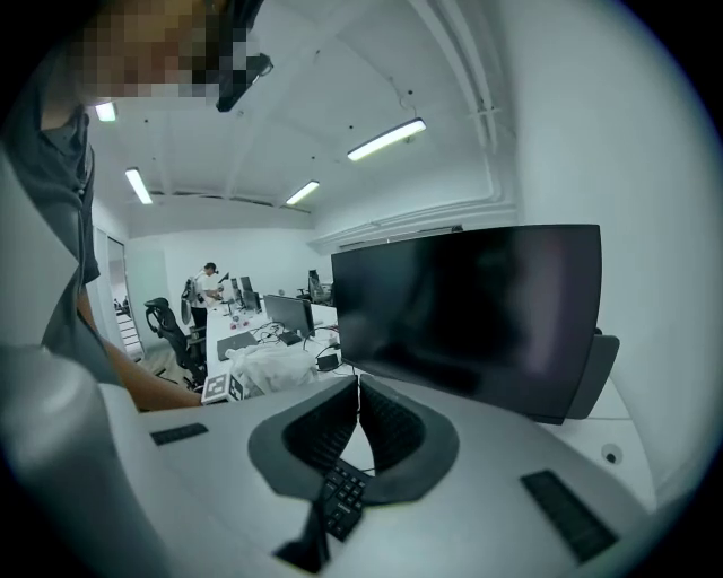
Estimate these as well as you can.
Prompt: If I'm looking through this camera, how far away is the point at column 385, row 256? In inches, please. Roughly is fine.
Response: roughly 15 inches

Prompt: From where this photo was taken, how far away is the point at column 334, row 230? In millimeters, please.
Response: roughly 4477 millimeters

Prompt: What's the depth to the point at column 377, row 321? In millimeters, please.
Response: roughly 433 millimeters

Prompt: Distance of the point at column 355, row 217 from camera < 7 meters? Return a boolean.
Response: true

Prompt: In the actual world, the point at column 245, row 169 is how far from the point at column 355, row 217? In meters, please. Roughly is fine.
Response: roughly 2.63 meters

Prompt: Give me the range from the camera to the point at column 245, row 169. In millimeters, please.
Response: roughly 2625 millimeters

